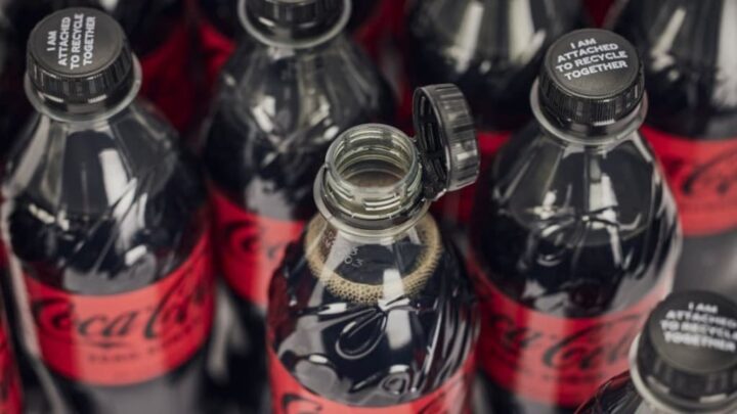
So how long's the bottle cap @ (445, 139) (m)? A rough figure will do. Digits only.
0.03
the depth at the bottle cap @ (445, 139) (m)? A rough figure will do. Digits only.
0.62
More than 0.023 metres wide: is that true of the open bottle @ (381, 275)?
yes
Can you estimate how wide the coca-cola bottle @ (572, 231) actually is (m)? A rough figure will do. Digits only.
0.06
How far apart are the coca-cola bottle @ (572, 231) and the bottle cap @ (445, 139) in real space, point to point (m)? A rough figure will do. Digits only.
0.08
